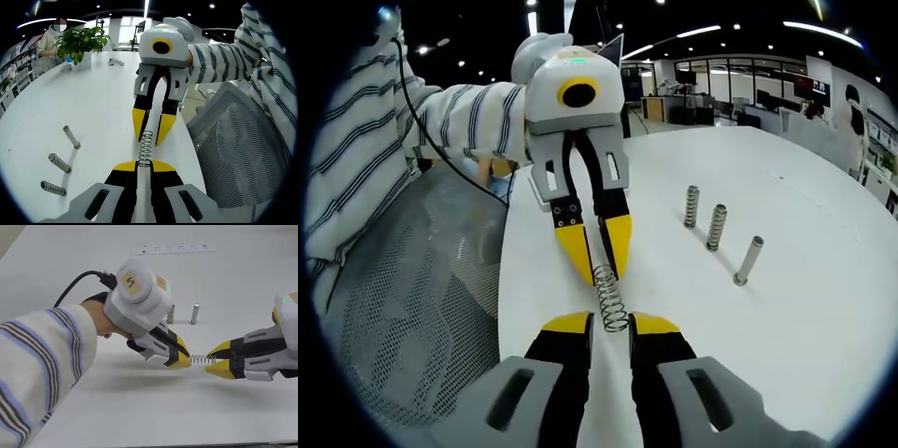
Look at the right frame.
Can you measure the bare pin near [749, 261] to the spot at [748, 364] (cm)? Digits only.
9.6
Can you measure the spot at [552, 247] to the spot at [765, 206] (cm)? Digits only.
35.1
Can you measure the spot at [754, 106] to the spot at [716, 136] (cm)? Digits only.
443.4
